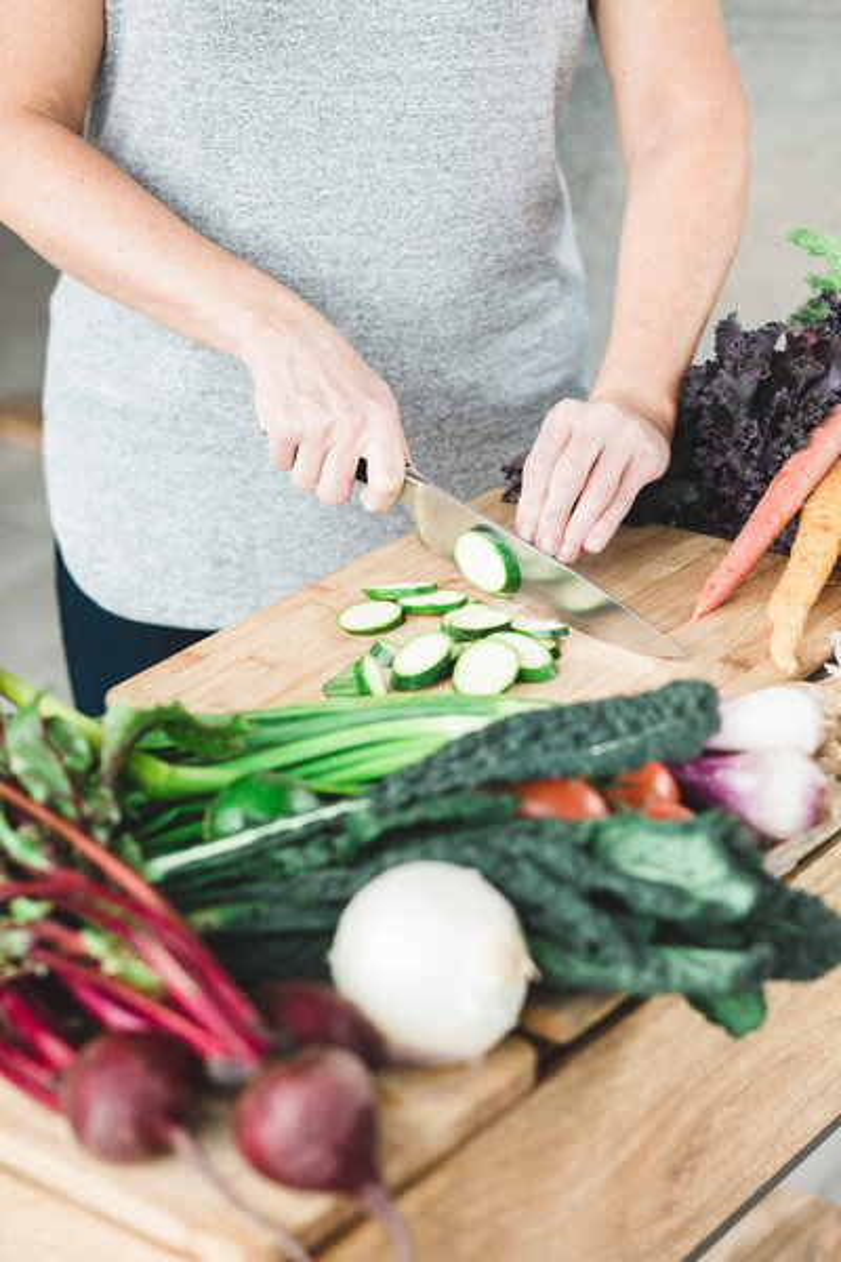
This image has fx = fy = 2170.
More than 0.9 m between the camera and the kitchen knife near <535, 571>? Yes.
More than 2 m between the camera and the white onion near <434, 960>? No.
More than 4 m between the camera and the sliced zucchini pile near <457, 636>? No.
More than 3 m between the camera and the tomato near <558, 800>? No.
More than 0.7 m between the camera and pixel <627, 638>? Yes.
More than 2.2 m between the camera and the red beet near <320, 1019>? No.
